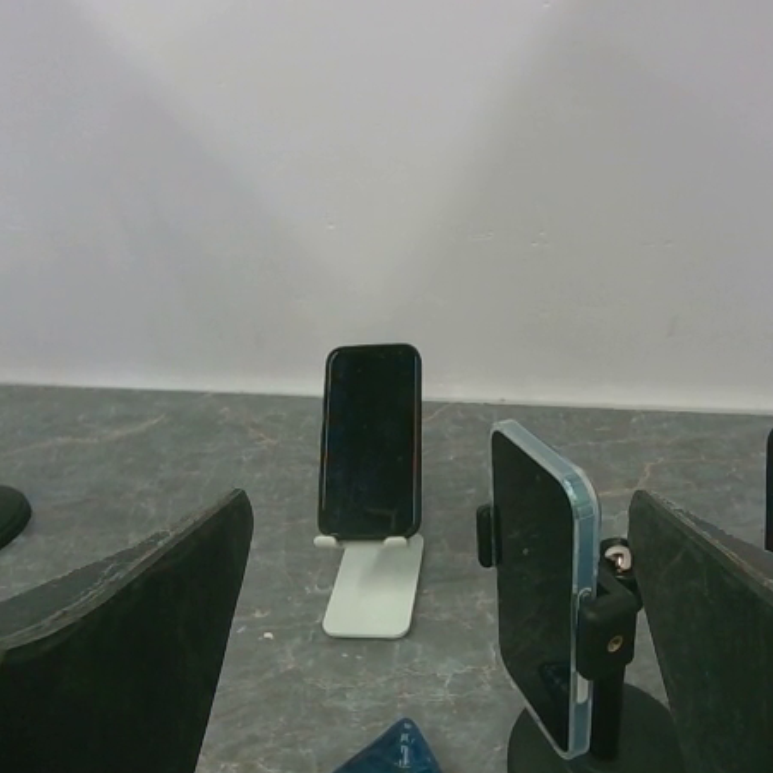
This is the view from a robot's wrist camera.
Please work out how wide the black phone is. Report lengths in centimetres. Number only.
7.6
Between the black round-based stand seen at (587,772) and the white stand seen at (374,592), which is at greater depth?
white stand
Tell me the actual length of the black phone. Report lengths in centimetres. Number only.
14.6
